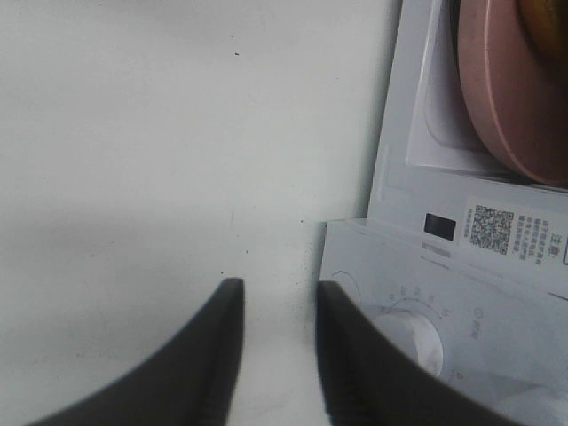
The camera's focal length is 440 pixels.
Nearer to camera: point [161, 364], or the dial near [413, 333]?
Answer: Point [161, 364]
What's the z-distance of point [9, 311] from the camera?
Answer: 0.229 meters
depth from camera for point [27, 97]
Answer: 0.215 meters
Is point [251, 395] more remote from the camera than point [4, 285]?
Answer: Yes
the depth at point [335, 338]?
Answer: 0.097 meters
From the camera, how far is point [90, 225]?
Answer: 0.239 meters
